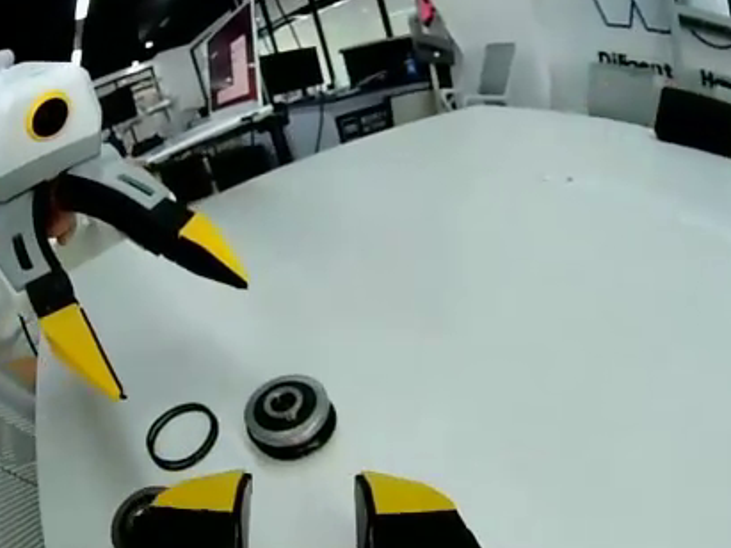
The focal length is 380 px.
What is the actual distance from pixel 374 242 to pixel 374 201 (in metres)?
0.098

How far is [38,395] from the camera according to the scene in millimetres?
210

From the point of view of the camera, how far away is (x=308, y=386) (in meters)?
0.171

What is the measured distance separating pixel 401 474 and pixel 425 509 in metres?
0.072

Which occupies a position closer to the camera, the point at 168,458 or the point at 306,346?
the point at 168,458

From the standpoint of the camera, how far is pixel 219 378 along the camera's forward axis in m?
0.212

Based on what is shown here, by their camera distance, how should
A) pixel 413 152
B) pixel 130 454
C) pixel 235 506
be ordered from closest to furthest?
pixel 235 506 → pixel 130 454 → pixel 413 152

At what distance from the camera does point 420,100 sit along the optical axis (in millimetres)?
1725

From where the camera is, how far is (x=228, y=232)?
412 millimetres

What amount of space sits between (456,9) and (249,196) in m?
1.701

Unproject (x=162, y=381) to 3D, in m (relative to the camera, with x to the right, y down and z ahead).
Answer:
(-0.131, 0.071, 0.214)

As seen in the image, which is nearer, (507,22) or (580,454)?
(580,454)

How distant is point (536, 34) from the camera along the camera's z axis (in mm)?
1340

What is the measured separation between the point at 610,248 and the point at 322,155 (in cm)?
51.2

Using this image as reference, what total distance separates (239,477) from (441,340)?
144 millimetres

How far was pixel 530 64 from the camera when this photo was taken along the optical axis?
1.423 m

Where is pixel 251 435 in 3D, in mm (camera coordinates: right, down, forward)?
(-51, 76, 160)

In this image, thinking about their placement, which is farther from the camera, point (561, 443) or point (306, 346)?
point (306, 346)

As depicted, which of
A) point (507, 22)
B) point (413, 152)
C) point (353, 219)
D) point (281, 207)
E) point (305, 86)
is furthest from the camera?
point (305, 86)

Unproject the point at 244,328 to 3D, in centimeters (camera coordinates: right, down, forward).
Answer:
(-8.3, 3.8, 25.1)

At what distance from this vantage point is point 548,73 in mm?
1393

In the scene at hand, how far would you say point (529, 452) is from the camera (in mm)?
142

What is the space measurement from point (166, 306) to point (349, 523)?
0.808ft
